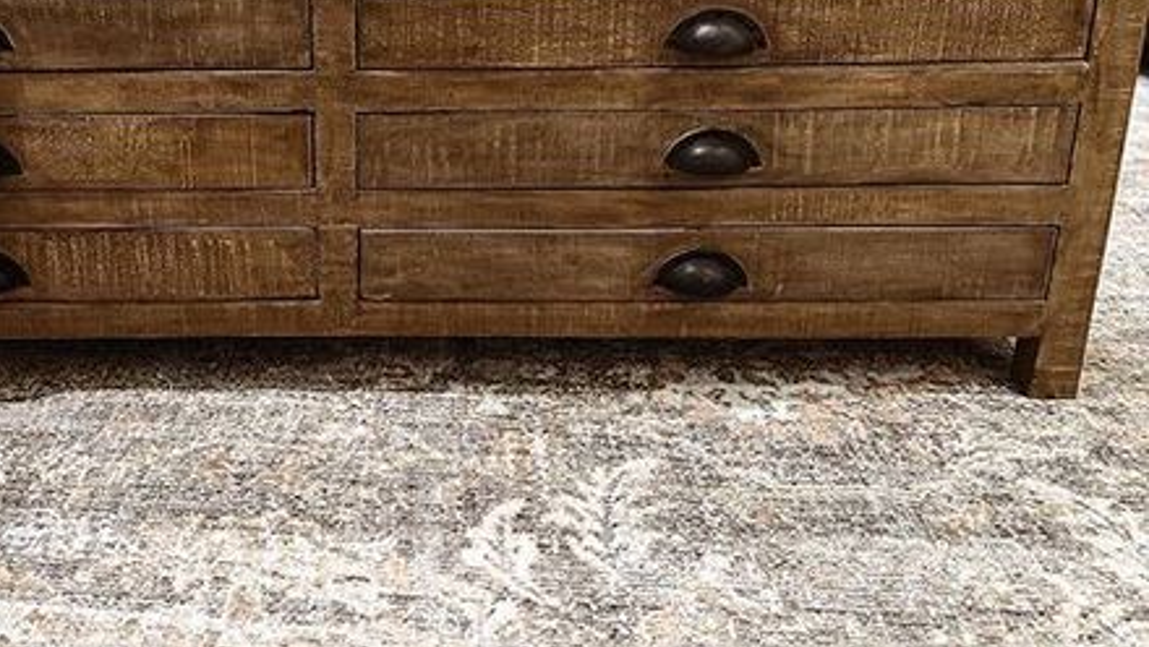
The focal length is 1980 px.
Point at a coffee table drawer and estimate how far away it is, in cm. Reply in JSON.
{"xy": [724, 24], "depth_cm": 173.6}
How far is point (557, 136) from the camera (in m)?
1.776
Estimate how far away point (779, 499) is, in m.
1.678
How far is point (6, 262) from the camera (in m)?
1.822
